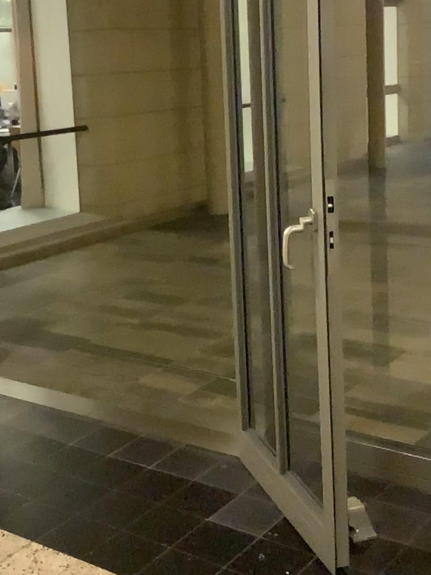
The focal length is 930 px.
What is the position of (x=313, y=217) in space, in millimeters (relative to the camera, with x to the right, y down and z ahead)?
(269, -192, 2580)

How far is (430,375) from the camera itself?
4223mm

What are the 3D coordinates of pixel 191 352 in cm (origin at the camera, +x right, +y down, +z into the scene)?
(-12, 32, 472)

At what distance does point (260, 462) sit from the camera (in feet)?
11.2

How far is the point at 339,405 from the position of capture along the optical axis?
2778 mm

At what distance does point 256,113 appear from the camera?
10.4 feet

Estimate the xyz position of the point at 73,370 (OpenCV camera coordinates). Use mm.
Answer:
(-684, 396, 4531)

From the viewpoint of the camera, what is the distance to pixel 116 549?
299cm

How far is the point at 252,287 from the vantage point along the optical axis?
336cm

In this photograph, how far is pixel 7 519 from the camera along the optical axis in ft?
10.5

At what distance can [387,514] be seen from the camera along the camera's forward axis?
3.12 meters

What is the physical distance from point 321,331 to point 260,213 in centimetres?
72

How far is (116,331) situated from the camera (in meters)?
5.05
